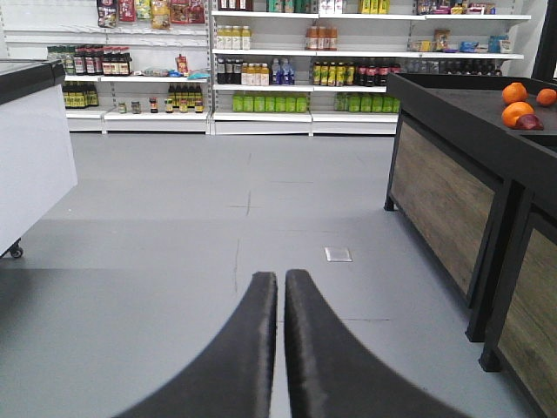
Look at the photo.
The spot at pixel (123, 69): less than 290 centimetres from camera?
nope

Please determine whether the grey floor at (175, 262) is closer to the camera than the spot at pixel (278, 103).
yep

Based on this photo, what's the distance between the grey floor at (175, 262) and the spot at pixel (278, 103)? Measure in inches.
Approximately 95.2 inches.

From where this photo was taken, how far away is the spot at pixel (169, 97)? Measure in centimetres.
388.7 centimetres from the camera.

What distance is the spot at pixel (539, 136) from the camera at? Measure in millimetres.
I'd say 1138 millimetres.

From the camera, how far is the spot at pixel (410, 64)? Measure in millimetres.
Looks like 4000 millimetres.

